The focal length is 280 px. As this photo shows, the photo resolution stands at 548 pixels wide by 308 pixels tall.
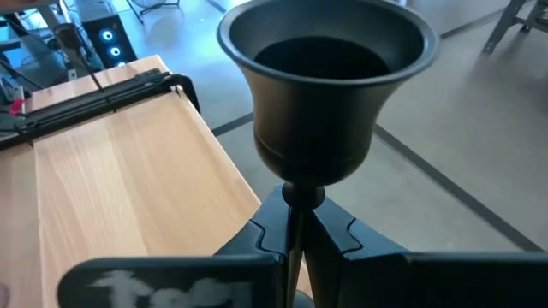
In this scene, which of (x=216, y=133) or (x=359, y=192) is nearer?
(x=359, y=192)

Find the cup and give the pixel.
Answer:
[324, 65]

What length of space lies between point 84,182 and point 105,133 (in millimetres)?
79

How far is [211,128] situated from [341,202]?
3.120 feet

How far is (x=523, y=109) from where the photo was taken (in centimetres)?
180.9

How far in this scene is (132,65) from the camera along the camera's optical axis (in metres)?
0.756

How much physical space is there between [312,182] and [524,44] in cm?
320.9

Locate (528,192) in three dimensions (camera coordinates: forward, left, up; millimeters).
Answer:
(1414, -1315, -198)

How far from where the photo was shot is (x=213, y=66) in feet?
7.630

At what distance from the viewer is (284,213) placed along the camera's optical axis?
0.080 meters

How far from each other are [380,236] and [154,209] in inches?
10.88

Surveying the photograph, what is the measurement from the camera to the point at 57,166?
1.105 feet

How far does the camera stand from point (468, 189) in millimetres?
1440

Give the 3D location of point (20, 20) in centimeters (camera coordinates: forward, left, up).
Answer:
(261.2, 237.3, 126.9)

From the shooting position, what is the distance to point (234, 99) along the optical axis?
2.028 metres

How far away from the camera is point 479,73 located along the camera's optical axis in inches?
82.05

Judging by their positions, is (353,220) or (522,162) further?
(522,162)

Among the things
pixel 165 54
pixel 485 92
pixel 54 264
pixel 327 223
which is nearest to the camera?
pixel 327 223
